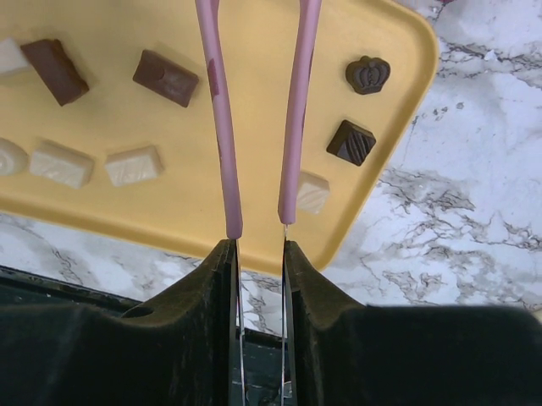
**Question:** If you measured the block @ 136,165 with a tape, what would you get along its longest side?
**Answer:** 1.4 inches

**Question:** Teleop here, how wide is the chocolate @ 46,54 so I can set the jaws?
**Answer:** 0.8 inches

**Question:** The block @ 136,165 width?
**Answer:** 0.9 inches

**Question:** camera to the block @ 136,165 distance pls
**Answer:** 9.0 inches

